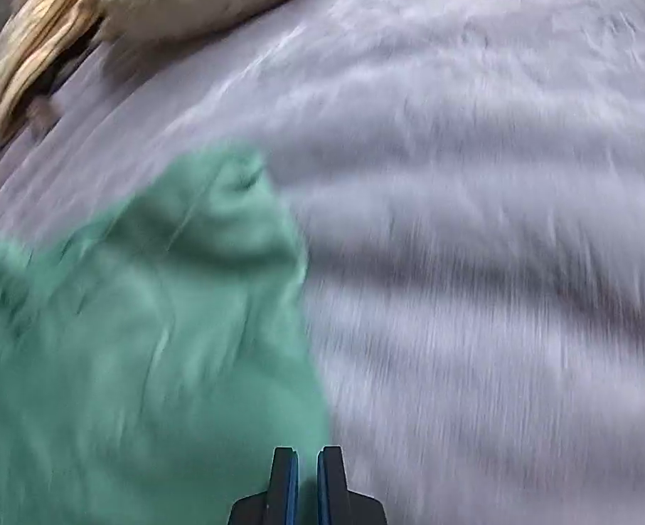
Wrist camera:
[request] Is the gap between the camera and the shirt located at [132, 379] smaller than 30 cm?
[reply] yes
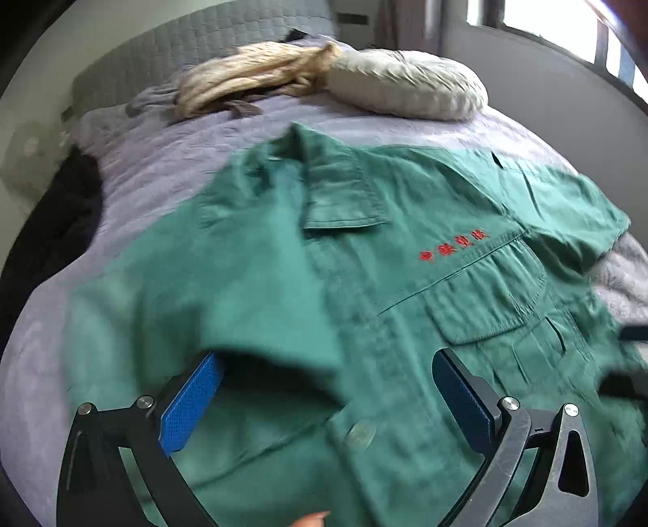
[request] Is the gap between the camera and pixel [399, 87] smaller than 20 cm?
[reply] no
